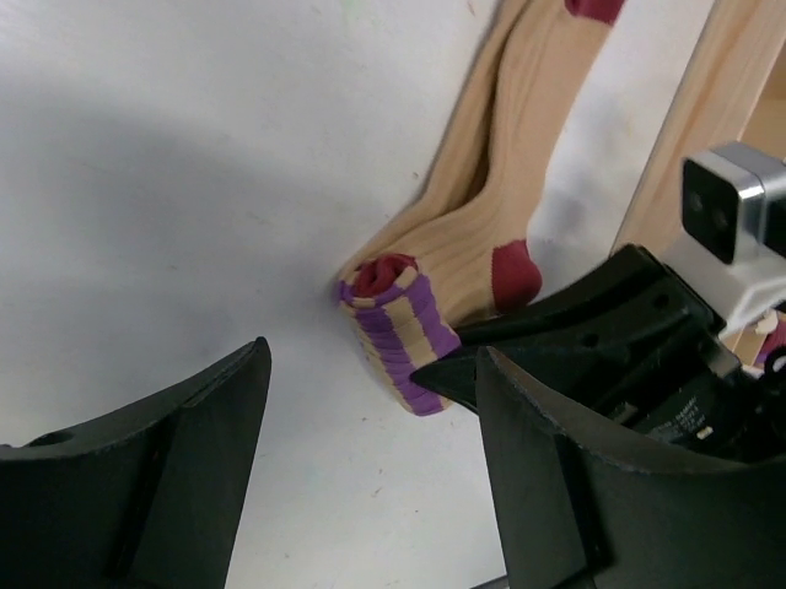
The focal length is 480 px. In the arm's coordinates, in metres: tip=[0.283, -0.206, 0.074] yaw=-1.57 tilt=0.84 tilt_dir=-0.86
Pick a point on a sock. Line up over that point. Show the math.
Sock: at (451, 264)
Where the gripper would land: (276, 295)
Error right in the image ≈ 0.086 m
Error up in the image ≈ 0.000 m
Image right, in the arm's axes = (cos(yaw), sin(yaw)) = (cos(-1.57), sin(-1.57)) = (0.001, -1.000)
Image up, in the arm's axes = (-sin(yaw), cos(yaw)) = (1.000, 0.001)
Move = error right × image right + error up × image up = 0.086 × (0.001, -1.000) + 0.000 × (1.000, 0.001) = (0.000, -0.086) m
New position = tip + move = (0.283, -0.206) + (0.000, -0.086) = (0.283, -0.292) m
Length of the move = √(0.000² + (-0.086)²) = 0.086 m
Lined up before moving (within 0.02 m)? 0.086 ≥ 0.02, so no
